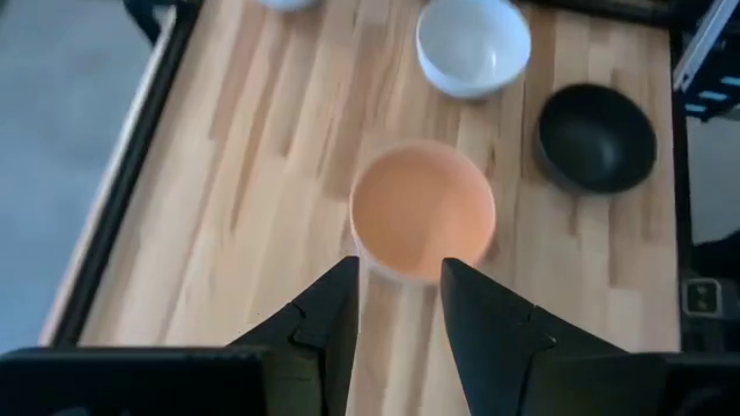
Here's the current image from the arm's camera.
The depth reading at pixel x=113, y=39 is 1.54 m.
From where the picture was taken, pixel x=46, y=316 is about 1.25 m away.
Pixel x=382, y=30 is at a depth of 0.58 m.
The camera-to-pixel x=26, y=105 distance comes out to 1.44 m.
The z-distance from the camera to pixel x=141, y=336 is 0.44 m.
